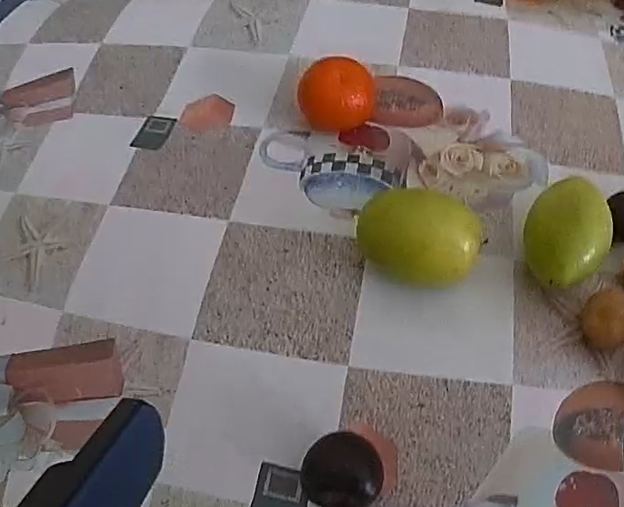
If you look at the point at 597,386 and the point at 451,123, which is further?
the point at 451,123

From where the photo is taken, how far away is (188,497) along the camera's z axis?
0.19 meters

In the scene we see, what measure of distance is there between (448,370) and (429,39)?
208mm

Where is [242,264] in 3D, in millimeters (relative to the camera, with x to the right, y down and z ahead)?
(-31, 5, 244)

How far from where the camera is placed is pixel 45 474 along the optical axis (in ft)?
0.27

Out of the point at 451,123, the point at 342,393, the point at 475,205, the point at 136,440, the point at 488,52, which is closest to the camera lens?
the point at 136,440

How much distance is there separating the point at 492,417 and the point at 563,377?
3.5cm

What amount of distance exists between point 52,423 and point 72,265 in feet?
0.25

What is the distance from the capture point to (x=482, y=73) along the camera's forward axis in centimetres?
29.9

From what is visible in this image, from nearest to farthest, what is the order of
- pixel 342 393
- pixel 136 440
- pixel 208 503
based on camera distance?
pixel 136 440 < pixel 208 503 < pixel 342 393

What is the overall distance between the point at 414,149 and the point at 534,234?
85 millimetres

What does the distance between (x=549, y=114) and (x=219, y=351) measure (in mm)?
213

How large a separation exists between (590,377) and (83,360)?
21.2 cm

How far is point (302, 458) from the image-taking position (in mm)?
181

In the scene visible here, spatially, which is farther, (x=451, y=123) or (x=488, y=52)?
(x=488, y=52)

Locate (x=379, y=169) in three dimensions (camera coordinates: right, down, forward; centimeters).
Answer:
(3.3, -4.1, 26.8)

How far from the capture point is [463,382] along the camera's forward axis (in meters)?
0.21

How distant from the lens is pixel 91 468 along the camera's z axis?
0.273 feet

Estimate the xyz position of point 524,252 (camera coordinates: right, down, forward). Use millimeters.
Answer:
(89, 0, 221)

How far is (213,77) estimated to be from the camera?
0.31 metres

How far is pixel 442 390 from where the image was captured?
0.21 metres

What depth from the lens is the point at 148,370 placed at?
21.9cm

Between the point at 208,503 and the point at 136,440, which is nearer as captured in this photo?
the point at 136,440
